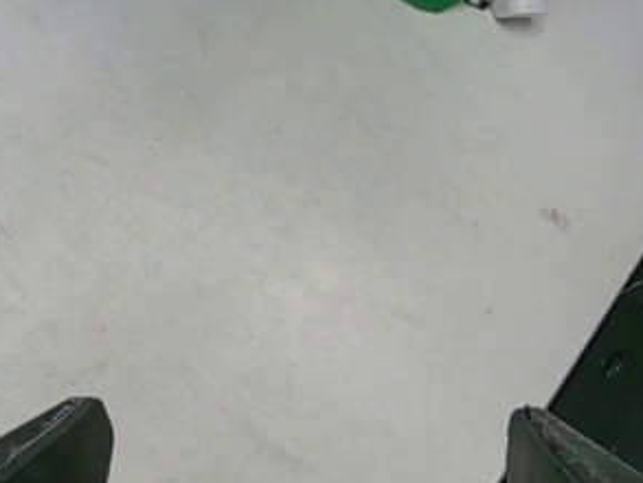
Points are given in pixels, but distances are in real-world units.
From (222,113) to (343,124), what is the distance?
2.93 inches

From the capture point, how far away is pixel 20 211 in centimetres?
46.3

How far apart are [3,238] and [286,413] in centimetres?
17.4

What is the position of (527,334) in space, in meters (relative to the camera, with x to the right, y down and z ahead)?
(0.118, 0.054, 0.490)

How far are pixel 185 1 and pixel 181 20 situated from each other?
0.018 metres

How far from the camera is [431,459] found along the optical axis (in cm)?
43.8

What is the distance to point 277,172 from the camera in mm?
513

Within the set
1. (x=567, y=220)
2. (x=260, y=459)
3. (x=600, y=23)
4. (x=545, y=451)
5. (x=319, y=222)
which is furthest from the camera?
(x=600, y=23)

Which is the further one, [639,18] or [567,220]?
[639,18]

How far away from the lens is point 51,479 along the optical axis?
0.396 ft

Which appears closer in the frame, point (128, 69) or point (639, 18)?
point (128, 69)

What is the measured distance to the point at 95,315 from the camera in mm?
441

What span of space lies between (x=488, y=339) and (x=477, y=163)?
0.403 ft

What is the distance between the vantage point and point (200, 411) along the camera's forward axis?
0.425 metres

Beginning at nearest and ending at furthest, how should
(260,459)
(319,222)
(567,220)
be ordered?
(260,459)
(319,222)
(567,220)

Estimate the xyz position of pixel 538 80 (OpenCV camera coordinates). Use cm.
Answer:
(14.9, -10.9, 60.0)

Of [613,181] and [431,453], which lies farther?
[613,181]

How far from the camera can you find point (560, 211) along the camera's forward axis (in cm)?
54.3

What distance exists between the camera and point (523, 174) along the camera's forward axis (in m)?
0.553

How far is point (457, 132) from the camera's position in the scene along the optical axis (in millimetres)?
559

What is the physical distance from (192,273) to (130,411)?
84mm

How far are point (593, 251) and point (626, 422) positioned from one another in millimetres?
112

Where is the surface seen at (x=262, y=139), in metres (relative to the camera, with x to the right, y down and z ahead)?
(-0.035, -0.060, 0.523)
